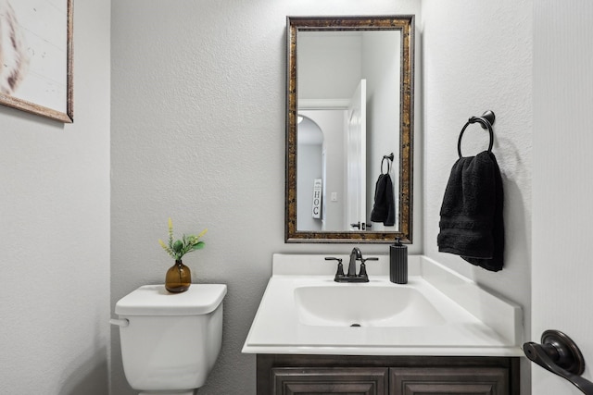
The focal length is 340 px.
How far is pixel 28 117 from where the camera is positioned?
3.78 ft

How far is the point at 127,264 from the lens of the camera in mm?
1634

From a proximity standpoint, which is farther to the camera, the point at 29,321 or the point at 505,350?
the point at 29,321

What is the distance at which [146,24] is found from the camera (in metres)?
1.62

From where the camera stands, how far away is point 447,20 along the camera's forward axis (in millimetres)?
1298

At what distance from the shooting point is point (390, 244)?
1.60m

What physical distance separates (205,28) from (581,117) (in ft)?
5.13

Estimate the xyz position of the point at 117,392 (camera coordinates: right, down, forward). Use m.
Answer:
(-0.86, 0.94, 1.64)

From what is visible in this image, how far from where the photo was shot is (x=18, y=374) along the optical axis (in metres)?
1.10

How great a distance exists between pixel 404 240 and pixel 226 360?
1005 mm

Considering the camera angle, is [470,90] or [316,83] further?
[316,83]

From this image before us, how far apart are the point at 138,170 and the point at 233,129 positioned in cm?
49

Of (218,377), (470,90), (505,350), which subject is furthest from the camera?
(218,377)

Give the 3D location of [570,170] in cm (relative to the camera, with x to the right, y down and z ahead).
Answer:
(39, -4, 48)

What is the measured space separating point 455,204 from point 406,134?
23.9 inches

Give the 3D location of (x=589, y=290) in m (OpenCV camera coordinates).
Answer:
(0.39, 0.12, 0.45)

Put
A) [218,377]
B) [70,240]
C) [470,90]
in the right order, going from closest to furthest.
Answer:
1. [470,90]
2. [70,240]
3. [218,377]

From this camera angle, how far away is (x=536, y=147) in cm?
57

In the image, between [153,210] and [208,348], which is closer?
[208,348]

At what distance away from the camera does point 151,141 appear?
1618mm

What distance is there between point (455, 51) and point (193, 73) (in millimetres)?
1124

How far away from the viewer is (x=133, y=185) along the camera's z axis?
1.62 meters

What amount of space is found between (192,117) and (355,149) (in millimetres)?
776
